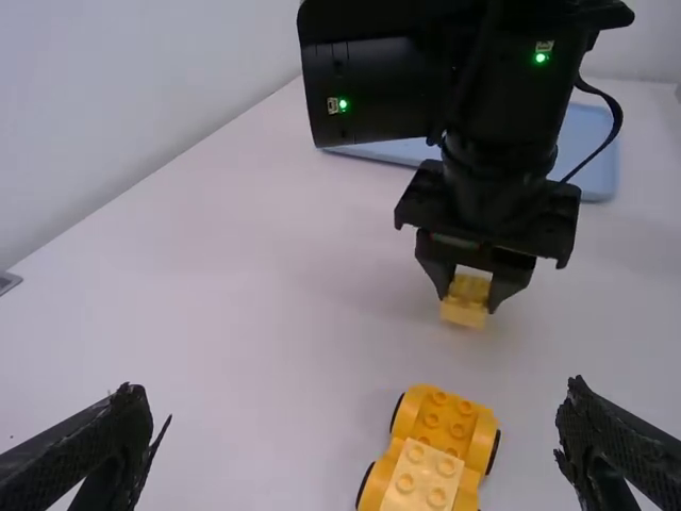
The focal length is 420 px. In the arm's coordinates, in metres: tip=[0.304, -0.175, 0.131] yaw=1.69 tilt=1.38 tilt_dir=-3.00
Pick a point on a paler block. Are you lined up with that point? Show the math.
Paler block: pixel (424, 477)
Where the gripper would land if it went straight down: below the image
Offset right in the image: about 0.025 m
Offset up in the image: about 0.043 m
Image right, in the arm's axes = (cos(yaw), sin(yaw)) = (cos(1.69), sin(1.69)) = (-0.119, 0.993)
Image up, in the arm's axes = (-sin(yaw), cos(yaw)) = (-0.993, -0.119)
Move = offset right * image right + offset up * image up = 0.025 * (-0.119, 0.993) + 0.043 * (-0.993, -0.119) = (-0.046, 0.020) m
Target = tip + move = (0.304, -0.175) + (-0.046, 0.020) = (0.258, -0.155) m
Distance to move = sqrt((-0.046)^2 + 0.020^2) = 0.050 m
Lined up (within 0.02 m)? 0.050 >= 0.02, so no
